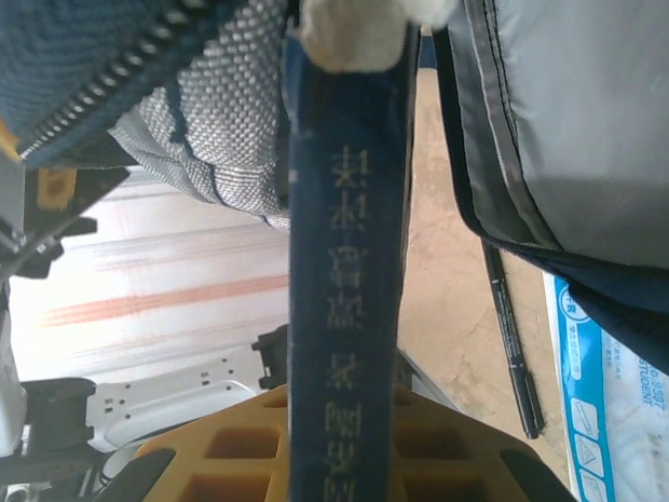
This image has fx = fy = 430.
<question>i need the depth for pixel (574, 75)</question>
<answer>Around 20.5cm</answer>
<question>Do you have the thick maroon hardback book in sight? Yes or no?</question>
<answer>No</answer>
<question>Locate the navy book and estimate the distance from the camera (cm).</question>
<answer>(343, 313), 4.9cm</answer>
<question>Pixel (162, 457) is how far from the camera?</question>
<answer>Around 6.2cm</answer>
